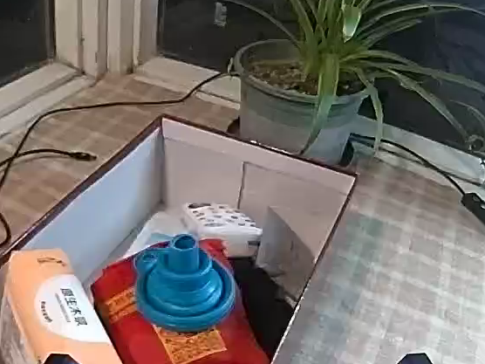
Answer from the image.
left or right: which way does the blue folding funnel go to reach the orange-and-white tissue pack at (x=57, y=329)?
Left
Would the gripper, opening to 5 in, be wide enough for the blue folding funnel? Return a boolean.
True
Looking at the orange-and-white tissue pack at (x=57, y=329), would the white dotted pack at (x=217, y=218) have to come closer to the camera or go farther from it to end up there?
Closer
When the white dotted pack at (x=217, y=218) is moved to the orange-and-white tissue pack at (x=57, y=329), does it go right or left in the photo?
Left
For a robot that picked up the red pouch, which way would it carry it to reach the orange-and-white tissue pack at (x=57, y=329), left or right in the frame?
Left
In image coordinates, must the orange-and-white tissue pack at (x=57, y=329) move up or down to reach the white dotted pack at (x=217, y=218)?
Up
